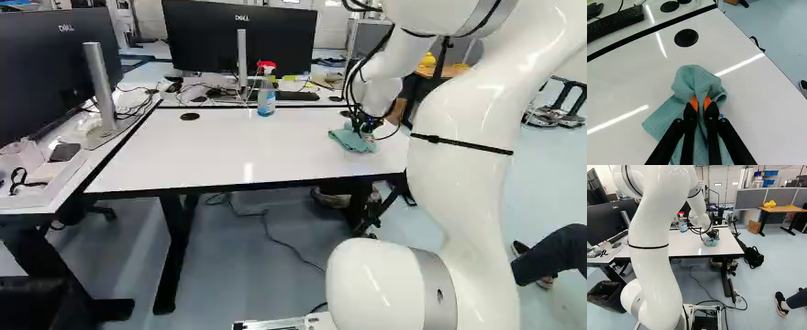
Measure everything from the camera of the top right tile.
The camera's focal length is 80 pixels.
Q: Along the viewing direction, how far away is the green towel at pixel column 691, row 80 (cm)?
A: 16.4 centimeters.
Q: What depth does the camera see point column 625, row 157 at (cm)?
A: 17.9 centimeters.
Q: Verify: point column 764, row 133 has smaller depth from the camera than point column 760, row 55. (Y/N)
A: Y.
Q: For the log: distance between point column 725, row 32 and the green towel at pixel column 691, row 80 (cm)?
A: 25.1 centimeters.
